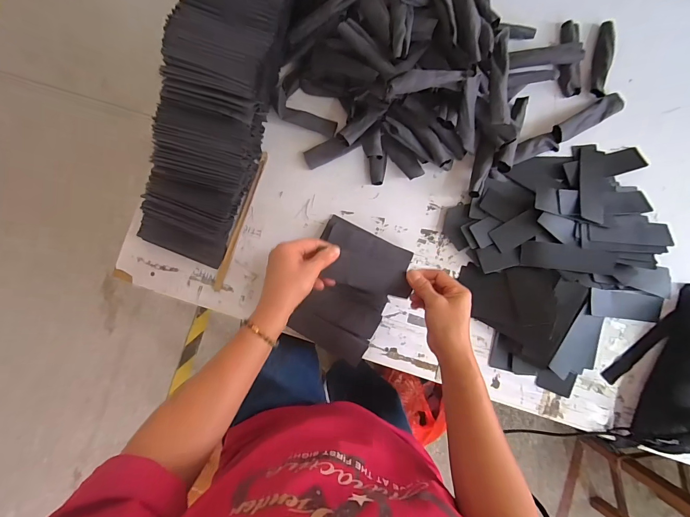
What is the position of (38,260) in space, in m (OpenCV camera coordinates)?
(-1.358, 0.010, 1.503)

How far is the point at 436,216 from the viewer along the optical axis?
2.078 feet

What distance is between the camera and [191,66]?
0.53 metres

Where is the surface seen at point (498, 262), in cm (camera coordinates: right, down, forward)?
(27.1, 0.8, 59.9)

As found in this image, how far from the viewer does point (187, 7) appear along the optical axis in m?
0.53

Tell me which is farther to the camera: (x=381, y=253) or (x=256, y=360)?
(x=381, y=253)

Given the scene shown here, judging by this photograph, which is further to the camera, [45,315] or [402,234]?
[45,315]

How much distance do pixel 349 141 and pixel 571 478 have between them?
1583mm

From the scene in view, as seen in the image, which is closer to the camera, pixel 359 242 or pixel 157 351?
pixel 359 242

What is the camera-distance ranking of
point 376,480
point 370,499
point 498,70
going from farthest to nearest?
point 498,70 > point 376,480 > point 370,499

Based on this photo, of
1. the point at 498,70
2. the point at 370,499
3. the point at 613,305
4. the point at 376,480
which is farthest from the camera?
the point at 613,305

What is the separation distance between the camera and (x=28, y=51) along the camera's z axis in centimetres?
151.3

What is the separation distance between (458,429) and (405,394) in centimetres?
80.9

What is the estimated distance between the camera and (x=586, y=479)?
132.3 centimetres

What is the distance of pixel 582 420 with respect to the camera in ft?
1.99

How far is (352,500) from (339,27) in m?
0.62

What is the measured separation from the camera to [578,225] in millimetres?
604

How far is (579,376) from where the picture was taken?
607 millimetres

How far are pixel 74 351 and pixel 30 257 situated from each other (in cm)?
49.9

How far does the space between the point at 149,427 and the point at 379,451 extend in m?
0.25

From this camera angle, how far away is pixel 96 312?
56.28 inches

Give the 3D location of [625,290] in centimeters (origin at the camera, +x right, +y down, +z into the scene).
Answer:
(49.9, 5.7, 60.2)

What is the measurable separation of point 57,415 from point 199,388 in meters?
1.41
